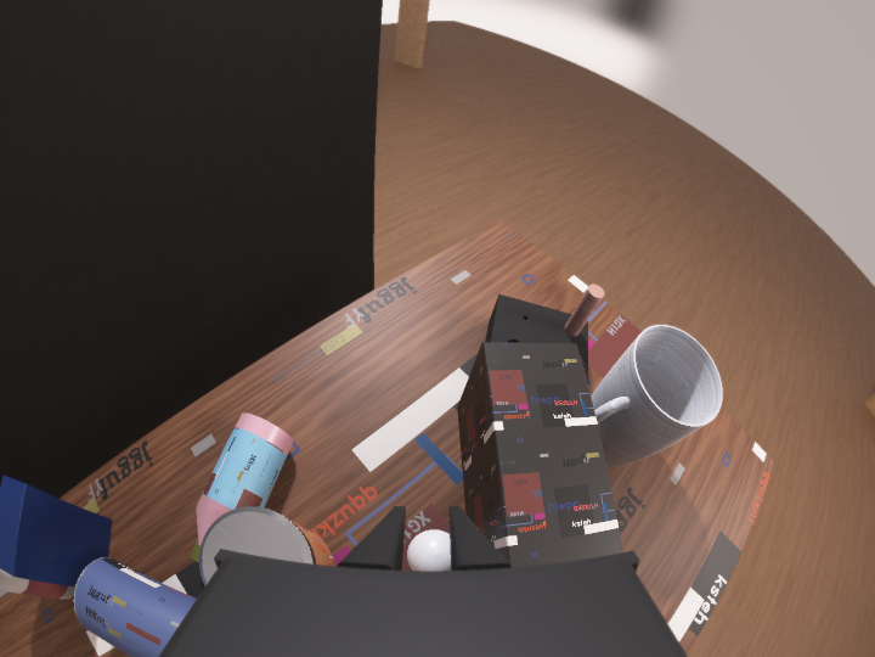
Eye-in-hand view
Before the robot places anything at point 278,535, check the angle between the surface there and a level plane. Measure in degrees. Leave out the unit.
0
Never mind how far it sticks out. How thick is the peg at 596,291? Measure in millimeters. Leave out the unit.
17
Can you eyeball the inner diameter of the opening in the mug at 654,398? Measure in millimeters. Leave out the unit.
92
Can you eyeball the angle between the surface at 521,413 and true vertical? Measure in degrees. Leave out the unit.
90
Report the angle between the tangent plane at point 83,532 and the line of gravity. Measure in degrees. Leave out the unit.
0
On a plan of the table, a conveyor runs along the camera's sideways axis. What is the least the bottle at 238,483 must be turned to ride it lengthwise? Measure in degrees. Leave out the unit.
74
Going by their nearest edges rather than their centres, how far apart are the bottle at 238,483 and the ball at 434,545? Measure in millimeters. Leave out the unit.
122
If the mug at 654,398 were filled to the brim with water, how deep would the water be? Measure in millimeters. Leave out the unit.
126
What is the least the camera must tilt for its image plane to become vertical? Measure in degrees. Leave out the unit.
54
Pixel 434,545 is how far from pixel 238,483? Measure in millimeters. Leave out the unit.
157
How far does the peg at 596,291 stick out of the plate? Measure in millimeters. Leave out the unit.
63
